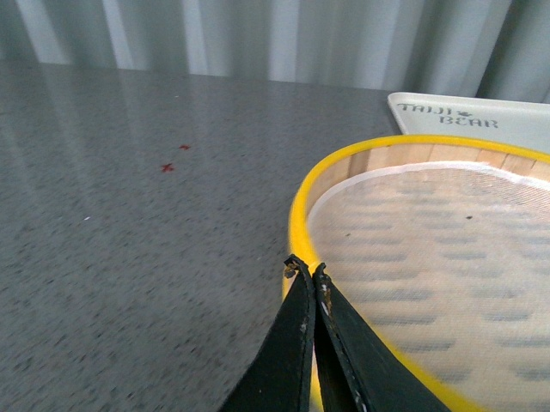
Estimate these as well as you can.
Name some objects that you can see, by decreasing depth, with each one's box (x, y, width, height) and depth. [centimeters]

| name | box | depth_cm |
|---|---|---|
| white tray | [388, 93, 162, 60] | 54.4 |
| yellow rimmed tray | [289, 135, 261, 275] | 25.0 |

